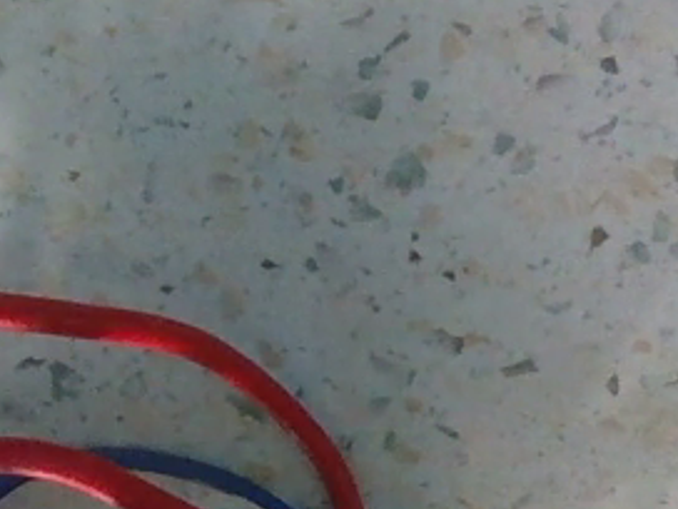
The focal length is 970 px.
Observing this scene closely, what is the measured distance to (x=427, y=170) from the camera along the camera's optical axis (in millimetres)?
89

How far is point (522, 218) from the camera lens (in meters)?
0.09

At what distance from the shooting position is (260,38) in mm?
86

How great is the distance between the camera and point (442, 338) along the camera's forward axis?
0.09 metres

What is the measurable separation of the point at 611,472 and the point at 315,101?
4.5 cm

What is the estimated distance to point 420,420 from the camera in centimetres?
9.2

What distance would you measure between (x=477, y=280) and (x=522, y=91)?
1.8 centimetres

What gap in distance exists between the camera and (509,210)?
0.09 metres

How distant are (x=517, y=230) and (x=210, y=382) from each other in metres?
0.03

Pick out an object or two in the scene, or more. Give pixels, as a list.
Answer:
- red cable [31,313]
- blue-purple cable [200,470]

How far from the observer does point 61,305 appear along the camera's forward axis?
8.5 centimetres

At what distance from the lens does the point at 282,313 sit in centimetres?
8.9

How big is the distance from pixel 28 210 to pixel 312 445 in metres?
0.03

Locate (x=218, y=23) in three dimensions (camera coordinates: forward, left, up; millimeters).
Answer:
(86, 11, 20)

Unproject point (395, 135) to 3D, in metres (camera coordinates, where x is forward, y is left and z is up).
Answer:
(0.088, -0.005, 0.011)
